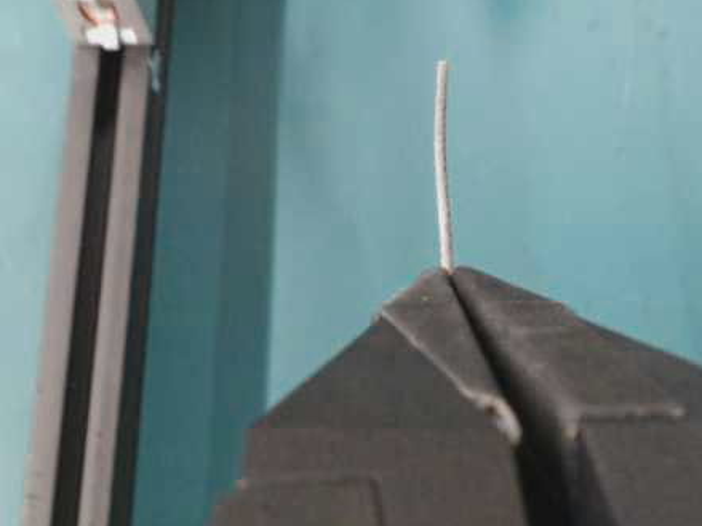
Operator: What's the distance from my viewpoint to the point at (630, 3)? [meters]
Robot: Approximately 0.292 m.
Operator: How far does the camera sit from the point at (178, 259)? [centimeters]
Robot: I'd estimate 27.4 cm.
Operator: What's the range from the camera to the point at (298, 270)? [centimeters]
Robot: 27.2 cm or so.
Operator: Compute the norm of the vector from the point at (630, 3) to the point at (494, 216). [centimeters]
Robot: About 7.5 cm apart.
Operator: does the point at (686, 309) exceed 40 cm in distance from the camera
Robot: No.
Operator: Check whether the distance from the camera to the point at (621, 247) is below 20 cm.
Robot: No.
